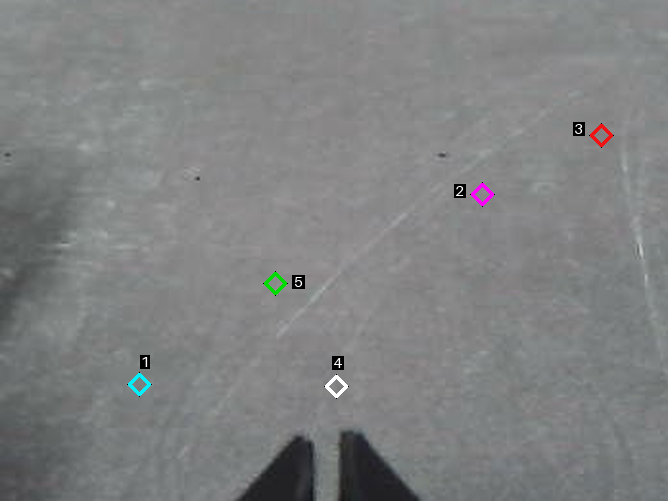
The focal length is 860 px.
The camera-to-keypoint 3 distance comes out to 46.8 cm.
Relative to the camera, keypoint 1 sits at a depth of 30.1 cm.
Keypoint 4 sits 30.2 cm from the camera.
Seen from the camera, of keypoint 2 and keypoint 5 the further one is keypoint 2.
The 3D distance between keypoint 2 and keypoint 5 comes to 12.1 cm.
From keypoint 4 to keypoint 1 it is 6.9 cm.
